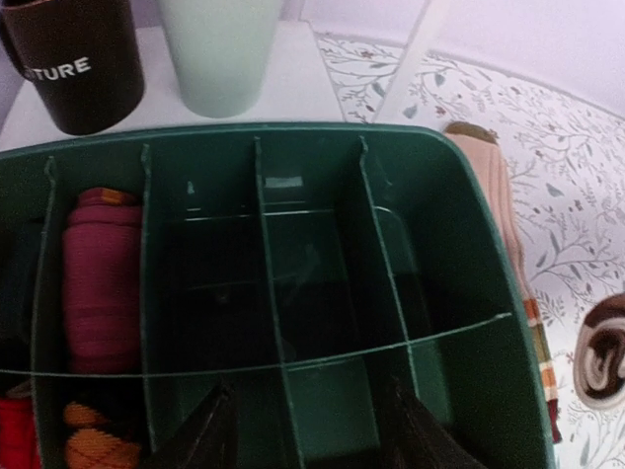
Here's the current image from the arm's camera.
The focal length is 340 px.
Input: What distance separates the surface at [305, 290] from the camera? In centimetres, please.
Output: 22.1cm
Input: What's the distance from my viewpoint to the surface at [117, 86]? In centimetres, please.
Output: 18.9cm
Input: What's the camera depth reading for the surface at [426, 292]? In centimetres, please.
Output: 22.9cm
